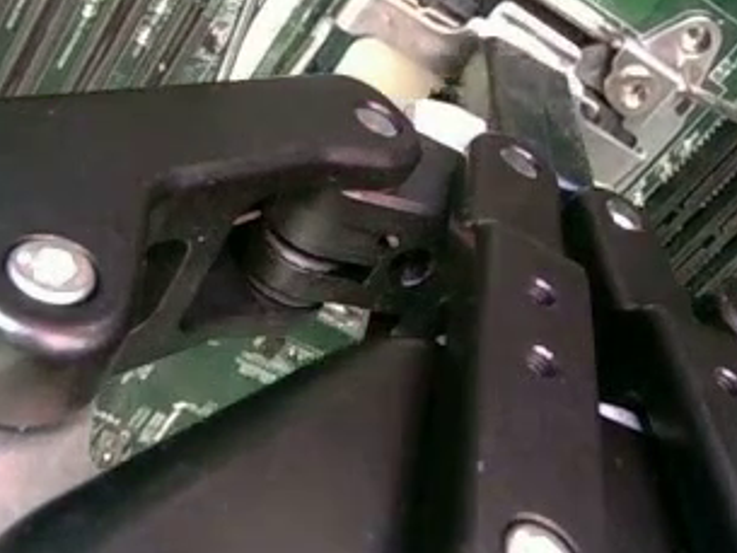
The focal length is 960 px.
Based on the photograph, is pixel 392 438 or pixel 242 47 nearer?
pixel 392 438

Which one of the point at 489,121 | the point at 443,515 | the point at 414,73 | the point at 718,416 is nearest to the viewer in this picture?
the point at 443,515

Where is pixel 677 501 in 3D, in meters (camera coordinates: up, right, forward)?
(-0.020, 0.027, 0.085)

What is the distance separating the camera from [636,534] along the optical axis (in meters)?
0.080

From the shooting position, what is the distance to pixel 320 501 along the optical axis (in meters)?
0.069

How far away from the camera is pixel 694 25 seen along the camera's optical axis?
6.23 inches

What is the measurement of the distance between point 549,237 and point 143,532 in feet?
0.193

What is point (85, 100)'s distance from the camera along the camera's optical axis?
89mm

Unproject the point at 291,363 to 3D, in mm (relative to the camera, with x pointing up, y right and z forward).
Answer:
(-18, -17, 214)

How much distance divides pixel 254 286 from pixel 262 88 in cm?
2.3

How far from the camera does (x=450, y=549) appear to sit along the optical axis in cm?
6.3

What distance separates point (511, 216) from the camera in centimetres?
10.5

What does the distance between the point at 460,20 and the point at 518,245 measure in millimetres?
71

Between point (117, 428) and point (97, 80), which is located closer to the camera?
point (97, 80)

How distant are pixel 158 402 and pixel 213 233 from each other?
0.132 m

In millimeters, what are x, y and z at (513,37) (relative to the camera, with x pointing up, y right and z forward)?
(40, 24, 156)

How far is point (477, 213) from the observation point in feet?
0.339

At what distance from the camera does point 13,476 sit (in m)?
0.071

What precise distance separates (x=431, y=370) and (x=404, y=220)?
2.9 cm

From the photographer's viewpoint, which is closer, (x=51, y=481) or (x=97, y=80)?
(x=51, y=481)

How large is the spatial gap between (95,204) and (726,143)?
128 millimetres

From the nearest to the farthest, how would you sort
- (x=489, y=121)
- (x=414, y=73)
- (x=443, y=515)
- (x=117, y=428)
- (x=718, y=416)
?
(x=443, y=515), (x=718, y=416), (x=489, y=121), (x=414, y=73), (x=117, y=428)

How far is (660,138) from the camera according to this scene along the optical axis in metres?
0.172
